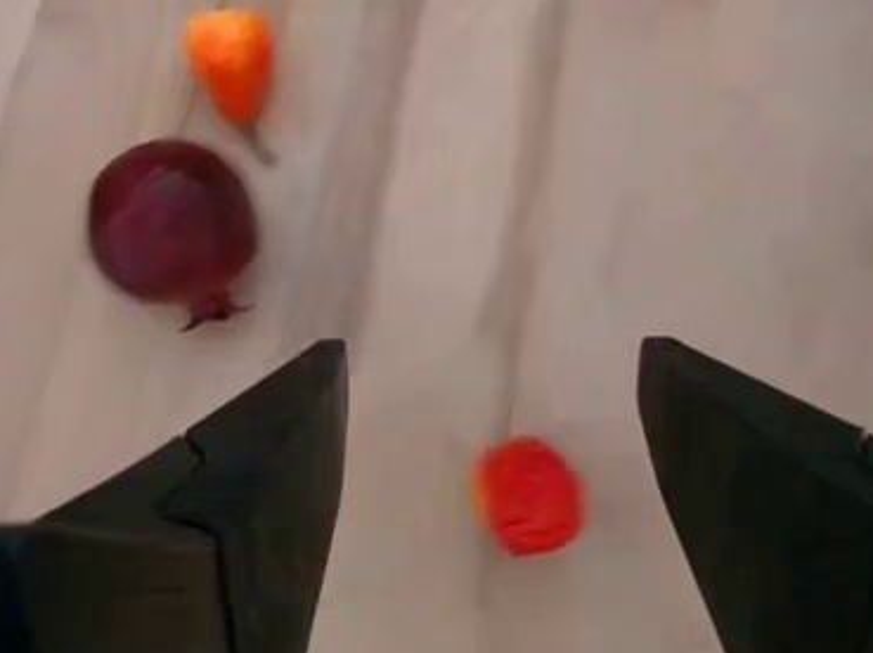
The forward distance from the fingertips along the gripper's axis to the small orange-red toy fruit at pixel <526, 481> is 0.062 metres.
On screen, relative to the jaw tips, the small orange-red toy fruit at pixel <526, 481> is lower.
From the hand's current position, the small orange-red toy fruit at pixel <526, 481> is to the right.
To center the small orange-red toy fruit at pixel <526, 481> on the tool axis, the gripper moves 0.017 metres to the right and 0.069 metres down.
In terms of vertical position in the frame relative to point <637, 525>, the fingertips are further up.
